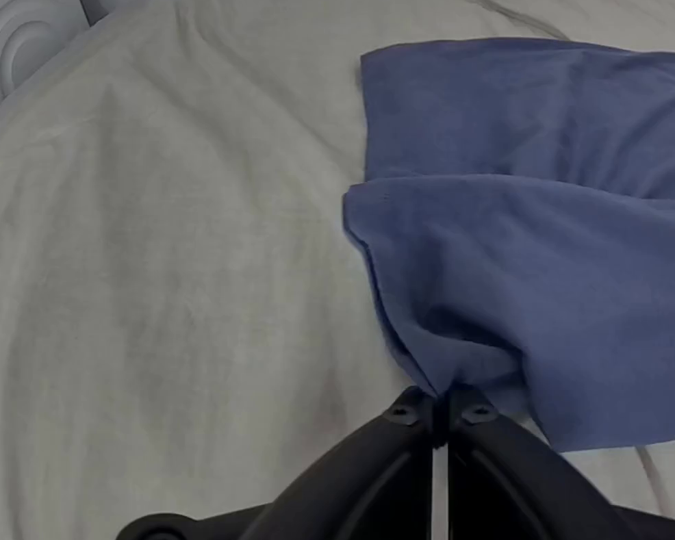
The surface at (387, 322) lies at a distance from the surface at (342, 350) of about 24 mm.
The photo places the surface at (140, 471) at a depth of 159 mm.
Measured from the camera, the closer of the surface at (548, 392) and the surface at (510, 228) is the surface at (548, 392).
